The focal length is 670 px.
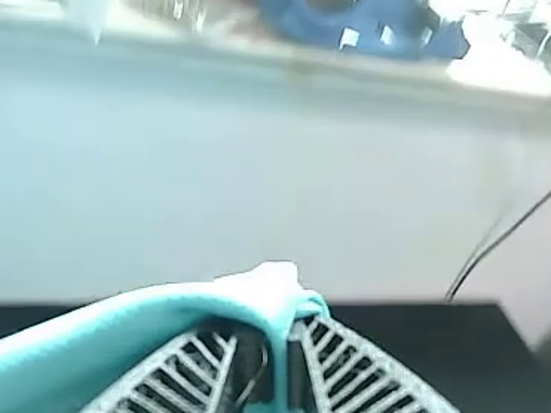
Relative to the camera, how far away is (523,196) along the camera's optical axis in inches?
26.04

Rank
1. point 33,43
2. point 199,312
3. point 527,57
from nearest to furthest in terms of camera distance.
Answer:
point 199,312, point 33,43, point 527,57

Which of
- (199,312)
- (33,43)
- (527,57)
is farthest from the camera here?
(527,57)

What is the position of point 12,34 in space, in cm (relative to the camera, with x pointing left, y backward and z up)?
(17.8, -47.2, 11.6)

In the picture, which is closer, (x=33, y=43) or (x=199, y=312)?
(x=199, y=312)

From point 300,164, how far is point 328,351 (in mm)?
463

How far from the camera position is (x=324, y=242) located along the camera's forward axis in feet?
2.076

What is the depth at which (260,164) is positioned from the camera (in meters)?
0.570

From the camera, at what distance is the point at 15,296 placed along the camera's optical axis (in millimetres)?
589

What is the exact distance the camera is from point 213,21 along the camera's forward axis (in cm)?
52.9

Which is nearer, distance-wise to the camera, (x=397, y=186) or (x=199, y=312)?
(x=199, y=312)

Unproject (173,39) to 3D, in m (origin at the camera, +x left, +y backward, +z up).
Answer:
(0.074, -0.498, 0.122)

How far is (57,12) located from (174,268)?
241 mm

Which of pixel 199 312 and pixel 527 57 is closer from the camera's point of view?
pixel 199 312

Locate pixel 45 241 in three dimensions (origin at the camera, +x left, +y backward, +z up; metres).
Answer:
(0.188, -0.567, -0.029)

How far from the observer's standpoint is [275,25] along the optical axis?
55.0 centimetres

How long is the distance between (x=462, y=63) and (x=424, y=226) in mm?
161

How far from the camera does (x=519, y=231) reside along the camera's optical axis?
692 millimetres

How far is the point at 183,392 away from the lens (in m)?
0.107

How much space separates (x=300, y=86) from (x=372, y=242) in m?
0.185

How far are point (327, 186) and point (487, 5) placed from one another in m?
0.281

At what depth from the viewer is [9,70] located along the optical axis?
0.486m

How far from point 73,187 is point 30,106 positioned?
74 millimetres
